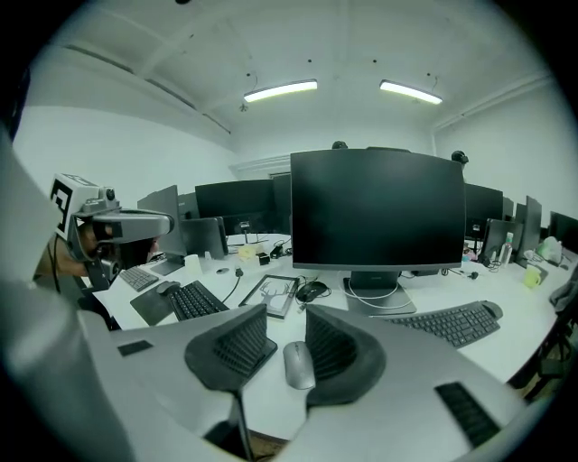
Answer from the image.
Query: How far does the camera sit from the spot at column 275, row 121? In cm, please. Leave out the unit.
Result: 274.3
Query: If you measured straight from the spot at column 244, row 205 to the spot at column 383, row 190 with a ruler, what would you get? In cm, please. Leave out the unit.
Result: 80.9
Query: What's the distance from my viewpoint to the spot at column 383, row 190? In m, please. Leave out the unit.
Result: 0.295
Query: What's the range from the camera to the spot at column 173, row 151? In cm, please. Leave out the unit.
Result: 160.5
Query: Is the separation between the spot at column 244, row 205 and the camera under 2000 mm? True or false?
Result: true
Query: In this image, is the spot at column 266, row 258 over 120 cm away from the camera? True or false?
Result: false
